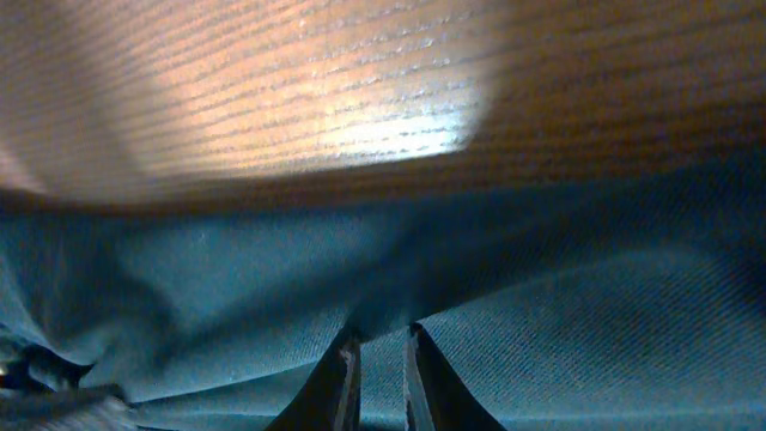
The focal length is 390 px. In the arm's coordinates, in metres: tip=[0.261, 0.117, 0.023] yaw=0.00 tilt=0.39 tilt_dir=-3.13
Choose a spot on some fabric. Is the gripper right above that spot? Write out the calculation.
Fabric: pixel (581, 291)
Going straight down, the gripper lands at: (404, 311)
Gap right in the picture ≈ 0.043 m
Gap up in the picture ≈ 0.016 m
Picture right, in the arm's axes = (cos(yaw), sin(yaw)) = (cos(0.00), sin(0.00)) = (1.000, 0.000)
Picture up, in the arm's axes = (-sin(yaw), cos(yaw)) = (0.000, 1.000)
Move = gap right × picture right + gap up × picture up = 0.043 × (1.000, 0.000) + 0.016 × (0.000, 1.000) = (0.043, 0.016) m
New position = tip + move = (0.261, 0.117) + (0.043, 0.016) = (0.304, 0.133) m
Distance to move = √(0.043² + 0.016²) = 0.046 m
Lined up (within 0.02 m)? 0.046 ≥ 0.02, so no
